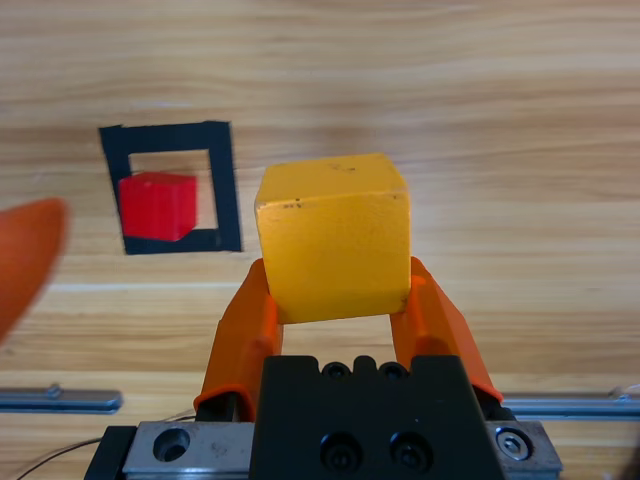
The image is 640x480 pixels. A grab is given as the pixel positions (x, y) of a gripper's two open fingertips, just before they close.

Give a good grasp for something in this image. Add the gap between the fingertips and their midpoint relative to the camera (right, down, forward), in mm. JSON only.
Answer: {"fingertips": [[122, 162], [207, 240]], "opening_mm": 83, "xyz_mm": [-116, -34, 294]}

